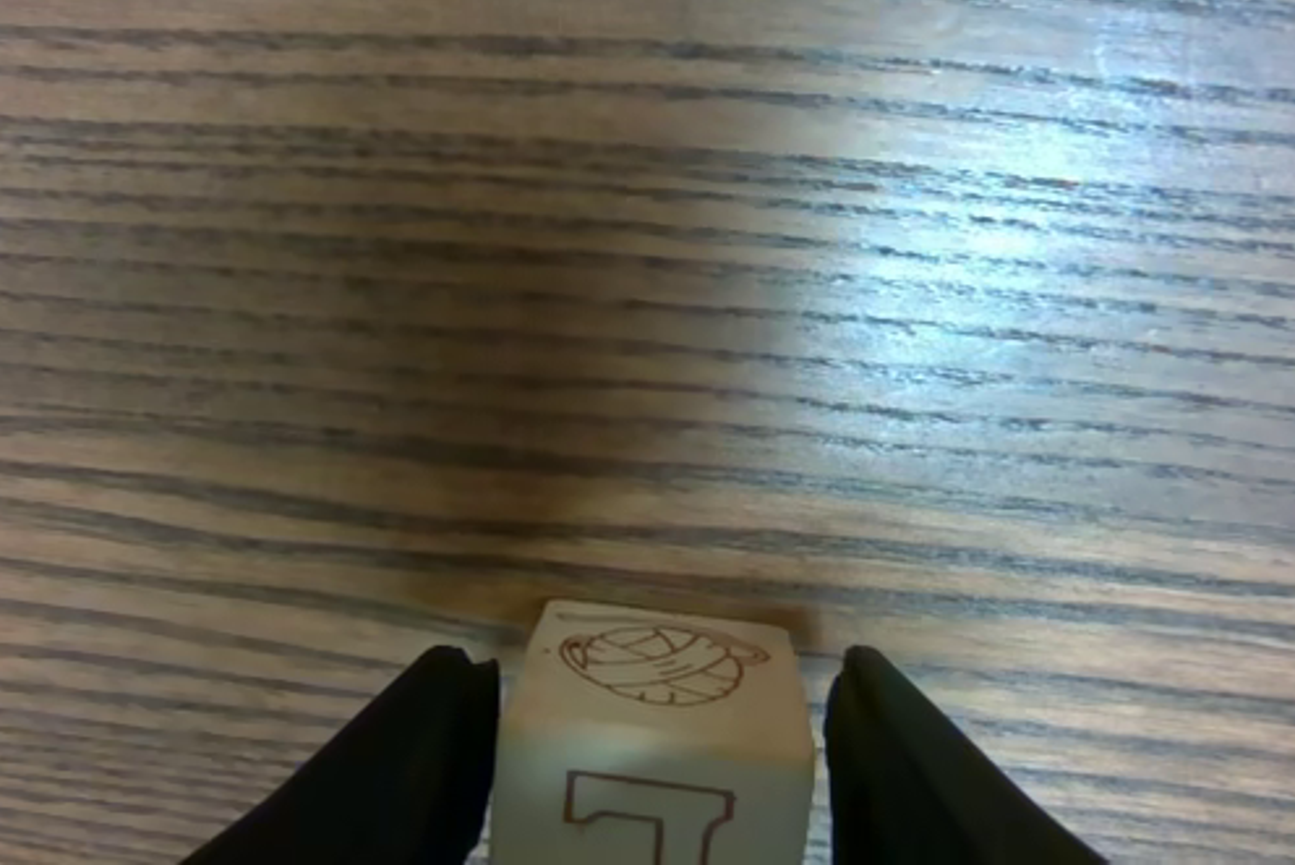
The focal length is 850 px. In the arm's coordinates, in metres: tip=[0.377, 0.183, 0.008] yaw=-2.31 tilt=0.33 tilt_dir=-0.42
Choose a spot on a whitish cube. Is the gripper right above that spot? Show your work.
Whitish cube: at (656, 670)
Going straight down, the gripper lands at: (623, 696)
Error right in the picture ≈ 0.004 m
Error up in the picture ≈ 0.005 m
Picture right, in the arm's axes = (cos(yaw), sin(yaw)) = (cos(-2.31), sin(-2.31)) = (-0.674, -0.739)
Picture up, in the arm's axes = (-sin(yaw), cos(yaw)) = (0.739, -0.674)
Move = error right × picture right + error up × picture up = 0.004 × (-0.674, -0.739) + 0.005 × (0.739, -0.674) = (0.001, -0.006) m
Goal = tip + move = (0.377, 0.183) + (0.001, -0.006) = (0.378, 0.177) m
Distance to move = √(0.001² + (-0.006)²) = 0.006 m
Lined up (within 0.02 m)? 0.006 < 0.02, so yes
